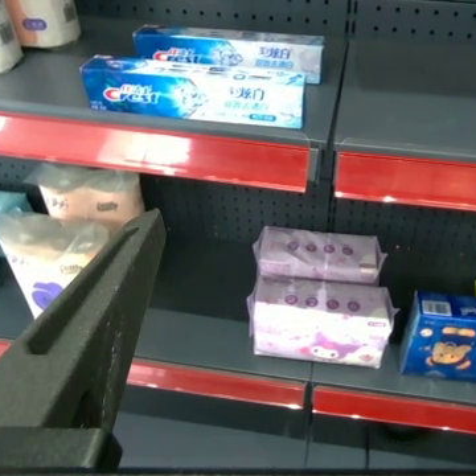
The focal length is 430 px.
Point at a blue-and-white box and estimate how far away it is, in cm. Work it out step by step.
Position in the image: (167, 44)
Edge pixels: (137, 47), (321, 60)
Span in pixels = √((321 − 137)² + (60 − 47)²) = 184 px
Physical span ≈ 19.6 cm
Distance from the camera = focal length × physical span / span in pixels = 430 × 19.6 / 184 = 45.8 cm
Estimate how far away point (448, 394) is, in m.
0.635
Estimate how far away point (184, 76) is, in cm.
37.1
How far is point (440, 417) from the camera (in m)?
0.635
